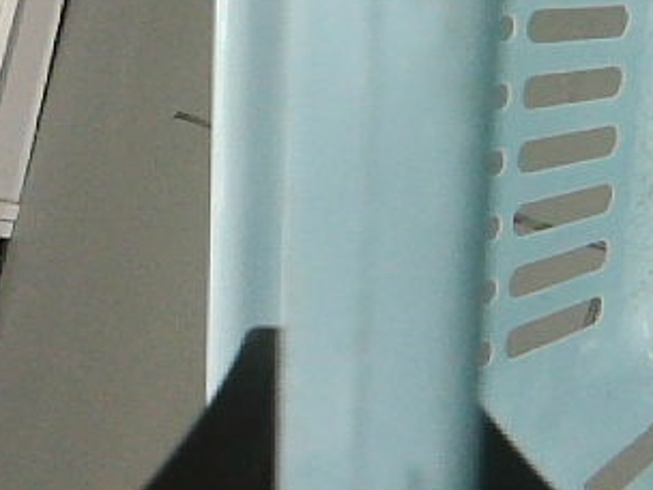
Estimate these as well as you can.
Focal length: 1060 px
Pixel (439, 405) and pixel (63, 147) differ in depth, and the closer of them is pixel (439, 405).
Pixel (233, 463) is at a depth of 3.6 in.
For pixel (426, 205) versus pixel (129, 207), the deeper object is pixel (129, 207).
